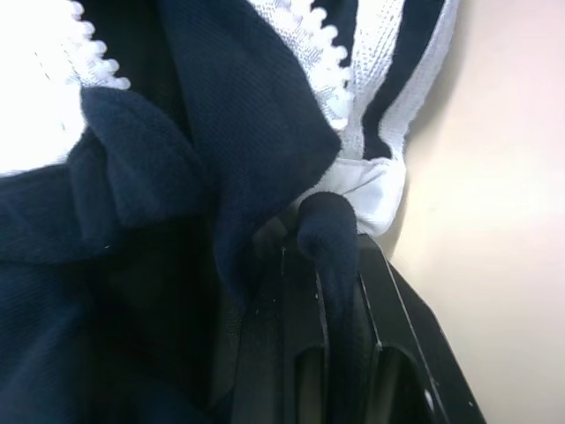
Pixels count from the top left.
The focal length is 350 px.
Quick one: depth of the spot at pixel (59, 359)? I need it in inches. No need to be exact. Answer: 3 inches.
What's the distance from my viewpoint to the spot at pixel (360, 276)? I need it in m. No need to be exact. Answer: 0.07 meters.
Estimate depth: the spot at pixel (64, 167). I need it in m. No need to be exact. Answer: 0.07 meters.
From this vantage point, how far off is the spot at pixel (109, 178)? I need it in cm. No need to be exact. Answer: 7 centimeters.
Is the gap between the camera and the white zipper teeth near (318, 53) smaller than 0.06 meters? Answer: No.
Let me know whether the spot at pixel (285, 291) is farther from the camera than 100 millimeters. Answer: No.
